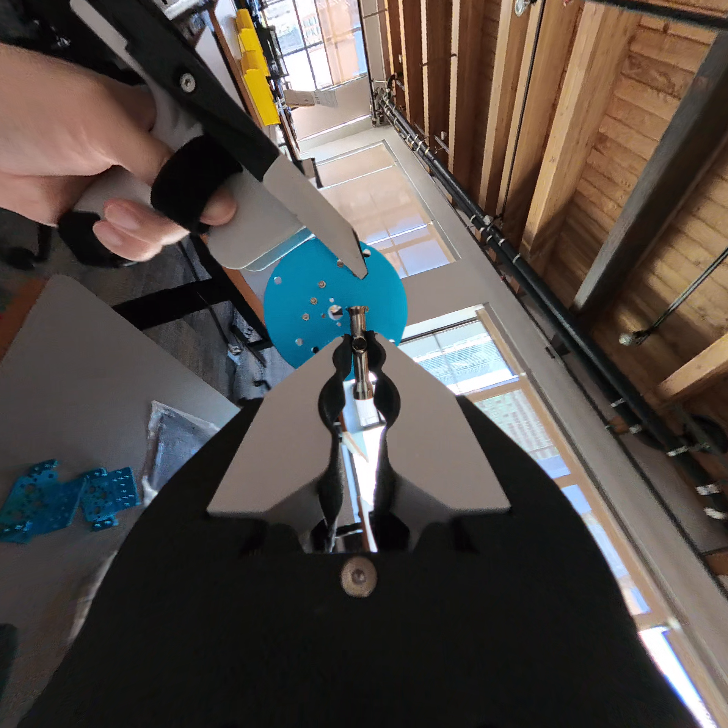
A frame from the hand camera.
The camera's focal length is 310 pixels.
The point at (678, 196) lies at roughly 2115mm from the camera.
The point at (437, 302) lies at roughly 4579mm from the camera.
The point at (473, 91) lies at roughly 4308mm from the camera.
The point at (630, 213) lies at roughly 2230mm from the camera.
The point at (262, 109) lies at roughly 1881mm from the camera.
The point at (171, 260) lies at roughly 1864mm from the camera.
